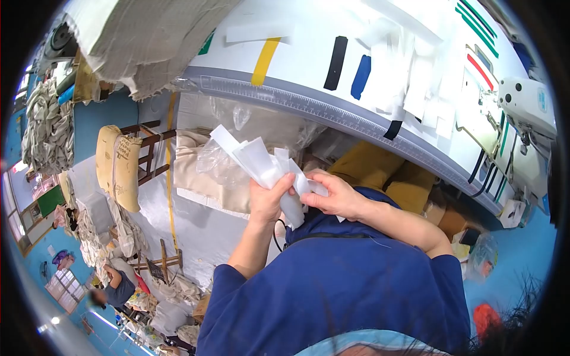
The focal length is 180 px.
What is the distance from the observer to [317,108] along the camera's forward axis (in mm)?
237

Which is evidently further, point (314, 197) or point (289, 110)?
point (314, 197)

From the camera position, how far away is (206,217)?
1257mm

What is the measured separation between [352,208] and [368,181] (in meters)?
0.185

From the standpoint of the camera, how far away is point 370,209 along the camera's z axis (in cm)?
27.8

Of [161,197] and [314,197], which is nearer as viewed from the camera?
[314,197]

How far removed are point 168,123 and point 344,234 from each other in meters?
1.210

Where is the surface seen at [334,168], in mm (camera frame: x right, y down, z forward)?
(130, -33, 457)

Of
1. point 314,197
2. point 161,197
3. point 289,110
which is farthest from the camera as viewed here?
point 161,197

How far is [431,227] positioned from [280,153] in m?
0.313

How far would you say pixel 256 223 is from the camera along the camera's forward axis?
313 millimetres

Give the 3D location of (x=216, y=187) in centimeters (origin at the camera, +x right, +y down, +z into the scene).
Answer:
(-24.7, 2.3, 64.6)

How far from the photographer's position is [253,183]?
12.10 inches

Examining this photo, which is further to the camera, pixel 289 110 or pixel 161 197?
pixel 161 197

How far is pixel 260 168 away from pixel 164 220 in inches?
56.85

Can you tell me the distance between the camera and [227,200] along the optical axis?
59.9 cm

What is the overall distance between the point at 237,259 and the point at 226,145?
23.9cm

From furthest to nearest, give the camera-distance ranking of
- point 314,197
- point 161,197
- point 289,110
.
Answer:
point 161,197
point 314,197
point 289,110

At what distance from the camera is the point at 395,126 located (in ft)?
0.733

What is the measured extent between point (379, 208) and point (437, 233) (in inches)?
5.77

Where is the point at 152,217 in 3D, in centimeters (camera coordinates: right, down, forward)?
(-117.6, 32.4, 129.8)

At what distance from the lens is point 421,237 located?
25.5cm

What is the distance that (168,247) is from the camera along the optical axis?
4.689 feet
